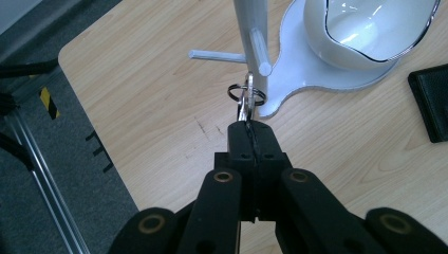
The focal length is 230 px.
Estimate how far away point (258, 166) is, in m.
0.080
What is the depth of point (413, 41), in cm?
24.3
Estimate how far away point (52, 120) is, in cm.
111.2
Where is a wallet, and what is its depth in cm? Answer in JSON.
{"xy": [428, 79], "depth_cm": 28.5}
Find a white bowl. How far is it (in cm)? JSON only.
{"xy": [362, 32], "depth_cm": 30.7}
